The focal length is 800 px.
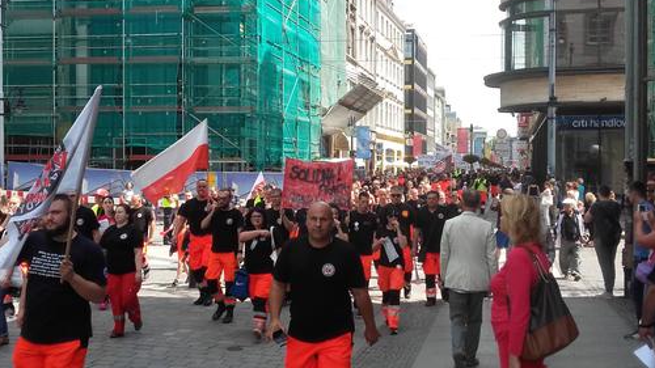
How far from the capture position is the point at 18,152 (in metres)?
32.9

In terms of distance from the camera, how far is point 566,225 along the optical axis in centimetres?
1357

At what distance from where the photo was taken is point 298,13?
37214mm

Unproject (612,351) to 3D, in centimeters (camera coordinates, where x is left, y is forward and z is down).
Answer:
(-305, 861, 180)

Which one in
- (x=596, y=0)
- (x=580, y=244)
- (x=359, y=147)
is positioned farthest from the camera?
(x=359, y=147)

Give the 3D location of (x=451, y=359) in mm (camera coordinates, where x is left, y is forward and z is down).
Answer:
(-1285, 8328, 1822)

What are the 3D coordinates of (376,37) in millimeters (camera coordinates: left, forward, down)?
(-4007, 64615, -11971)

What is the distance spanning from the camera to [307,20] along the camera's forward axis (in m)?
39.0

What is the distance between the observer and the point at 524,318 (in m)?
4.59

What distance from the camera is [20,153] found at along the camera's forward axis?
3286 centimetres

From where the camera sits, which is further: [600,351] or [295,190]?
[295,190]

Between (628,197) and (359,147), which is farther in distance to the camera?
(359,147)

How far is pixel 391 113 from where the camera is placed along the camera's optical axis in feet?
231

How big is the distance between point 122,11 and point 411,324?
23.7m

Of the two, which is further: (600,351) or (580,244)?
(580,244)

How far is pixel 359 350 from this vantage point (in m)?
8.90

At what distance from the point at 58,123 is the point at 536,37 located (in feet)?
63.9

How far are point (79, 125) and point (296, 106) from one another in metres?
32.3

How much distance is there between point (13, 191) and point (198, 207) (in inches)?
543

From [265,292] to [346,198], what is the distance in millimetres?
2353

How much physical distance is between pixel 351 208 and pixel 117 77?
2236 centimetres

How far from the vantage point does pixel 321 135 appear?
4391 centimetres

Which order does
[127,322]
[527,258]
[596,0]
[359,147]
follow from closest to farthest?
[527,258]
[127,322]
[596,0]
[359,147]
